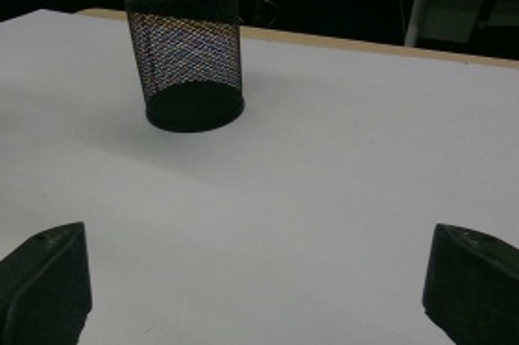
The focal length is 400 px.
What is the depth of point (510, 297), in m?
0.07
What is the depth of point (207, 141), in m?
0.30
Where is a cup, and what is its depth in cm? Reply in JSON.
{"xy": [185, 30], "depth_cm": 26.1}
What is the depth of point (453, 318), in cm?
8.8
